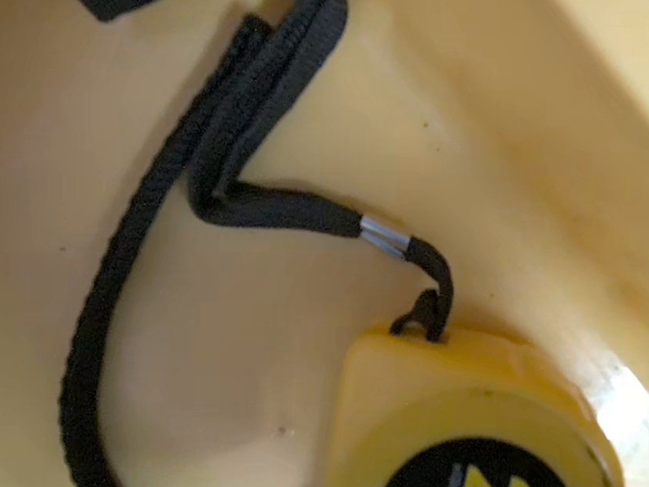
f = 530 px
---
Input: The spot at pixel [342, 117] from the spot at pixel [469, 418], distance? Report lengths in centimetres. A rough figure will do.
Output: I get 6 centimeters.
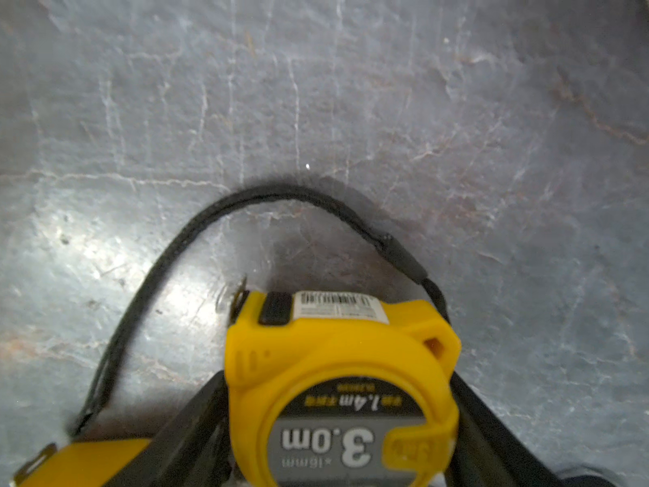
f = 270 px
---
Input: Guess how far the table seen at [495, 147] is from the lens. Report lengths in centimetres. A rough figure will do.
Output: The table seen at [495, 147] sits about 8 centimeters away.
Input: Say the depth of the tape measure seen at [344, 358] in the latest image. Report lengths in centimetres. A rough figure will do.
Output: I'd estimate 6 centimeters.
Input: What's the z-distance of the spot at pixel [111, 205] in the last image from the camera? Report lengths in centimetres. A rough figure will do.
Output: I'd say 8 centimeters.
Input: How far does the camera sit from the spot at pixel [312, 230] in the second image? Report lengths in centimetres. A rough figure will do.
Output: Estimated at 9 centimeters.
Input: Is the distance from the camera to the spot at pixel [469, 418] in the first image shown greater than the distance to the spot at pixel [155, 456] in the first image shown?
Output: no
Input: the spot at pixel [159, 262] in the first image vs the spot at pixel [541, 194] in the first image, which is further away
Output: Farther: the spot at pixel [159, 262] in the first image
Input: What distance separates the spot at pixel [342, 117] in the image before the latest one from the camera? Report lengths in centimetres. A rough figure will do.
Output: Depth: 10 centimeters.
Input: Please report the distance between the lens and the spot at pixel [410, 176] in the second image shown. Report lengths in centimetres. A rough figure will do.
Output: Around 8 centimeters.
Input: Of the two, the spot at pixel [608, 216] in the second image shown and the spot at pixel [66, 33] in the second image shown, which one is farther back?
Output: The more distant is the spot at pixel [608, 216] in the second image shown.
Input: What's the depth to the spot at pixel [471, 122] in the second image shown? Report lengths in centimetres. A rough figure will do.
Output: The camera is 8 centimeters from the spot at pixel [471, 122] in the second image shown.
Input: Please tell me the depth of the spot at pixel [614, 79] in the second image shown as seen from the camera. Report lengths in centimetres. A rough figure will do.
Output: That's 8 centimeters.
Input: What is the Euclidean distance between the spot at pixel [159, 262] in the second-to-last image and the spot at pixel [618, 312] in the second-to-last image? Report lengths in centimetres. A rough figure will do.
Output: Just about 9 centimeters.
